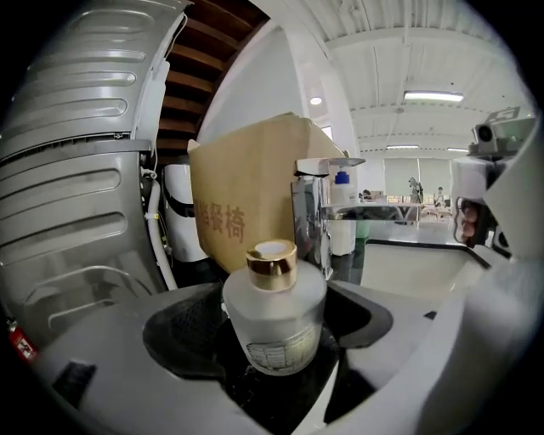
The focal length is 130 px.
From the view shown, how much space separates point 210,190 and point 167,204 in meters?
0.87

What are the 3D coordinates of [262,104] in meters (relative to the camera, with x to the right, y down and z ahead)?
(-0.088, -0.954, 0.870)

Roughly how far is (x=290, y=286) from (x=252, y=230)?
8.37 inches

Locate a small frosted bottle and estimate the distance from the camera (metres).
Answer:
(274, 321), 0.065 metres

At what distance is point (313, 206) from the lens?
155mm

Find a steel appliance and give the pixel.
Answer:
[76,169]

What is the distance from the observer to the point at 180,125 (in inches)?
49.34

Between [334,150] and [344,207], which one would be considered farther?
[334,150]

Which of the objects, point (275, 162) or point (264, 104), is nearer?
point (275, 162)

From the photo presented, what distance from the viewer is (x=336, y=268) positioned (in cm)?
20.9

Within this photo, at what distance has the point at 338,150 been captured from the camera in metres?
0.33

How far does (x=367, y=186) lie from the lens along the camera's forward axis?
471.1 centimetres

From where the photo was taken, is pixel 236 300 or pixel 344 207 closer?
pixel 236 300

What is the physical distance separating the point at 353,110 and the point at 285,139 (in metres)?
3.74

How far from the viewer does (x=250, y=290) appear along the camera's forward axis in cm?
7.9

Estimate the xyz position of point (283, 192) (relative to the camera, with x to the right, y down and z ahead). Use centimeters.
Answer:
(2.0, -4.6, 23.5)

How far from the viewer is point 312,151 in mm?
220

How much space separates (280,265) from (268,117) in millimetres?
1145

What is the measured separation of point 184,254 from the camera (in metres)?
0.91
